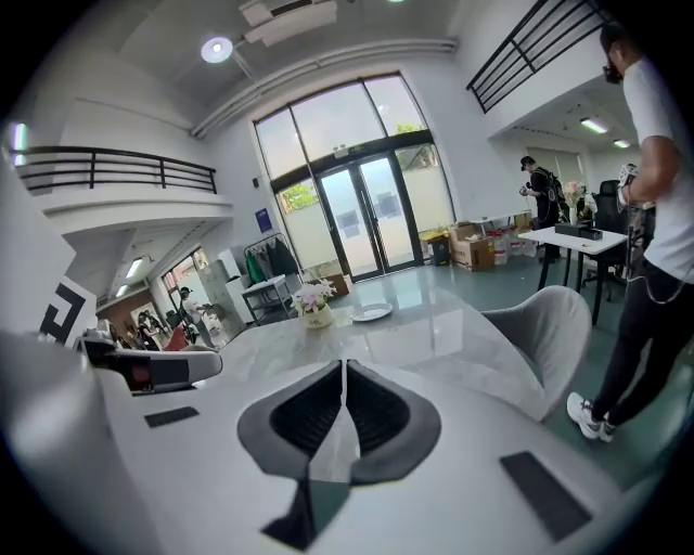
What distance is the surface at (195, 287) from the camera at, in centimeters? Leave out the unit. 373.9
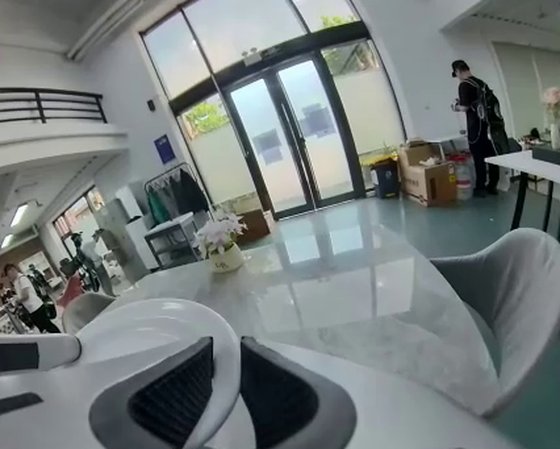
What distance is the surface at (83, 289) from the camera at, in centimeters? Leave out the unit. 290.7
